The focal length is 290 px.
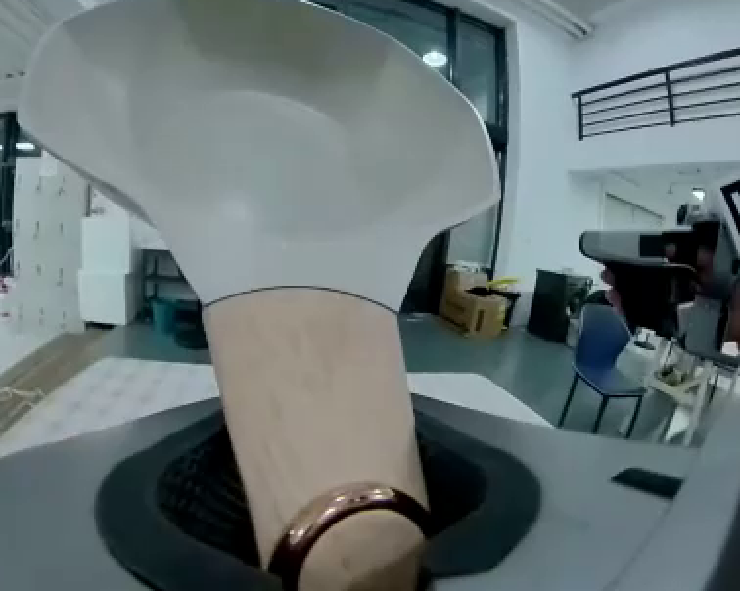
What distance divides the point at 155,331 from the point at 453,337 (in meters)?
3.29

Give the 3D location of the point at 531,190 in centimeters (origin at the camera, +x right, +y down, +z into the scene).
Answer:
(262.1, -157.3, 436.7)

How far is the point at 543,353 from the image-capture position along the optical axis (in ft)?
11.12

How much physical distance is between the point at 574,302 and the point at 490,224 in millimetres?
1725

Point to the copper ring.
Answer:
(345, 511)

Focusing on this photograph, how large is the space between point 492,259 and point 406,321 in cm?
194.1

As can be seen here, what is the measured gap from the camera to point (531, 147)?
419.6 cm

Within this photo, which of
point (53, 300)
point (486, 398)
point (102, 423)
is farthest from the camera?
point (53, 300)

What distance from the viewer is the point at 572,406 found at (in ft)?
7.75

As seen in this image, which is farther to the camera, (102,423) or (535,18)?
(535,18)

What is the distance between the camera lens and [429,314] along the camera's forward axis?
444.1cm

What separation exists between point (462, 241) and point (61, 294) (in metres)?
5.31

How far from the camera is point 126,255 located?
2.21 m

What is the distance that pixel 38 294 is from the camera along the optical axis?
2006 mm

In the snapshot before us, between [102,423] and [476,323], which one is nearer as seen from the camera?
[102,423]

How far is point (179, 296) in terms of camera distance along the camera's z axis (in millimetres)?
2969

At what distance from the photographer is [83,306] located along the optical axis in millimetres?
2178

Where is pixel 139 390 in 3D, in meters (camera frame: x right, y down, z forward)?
(-0.549, 0.257, 0.589)
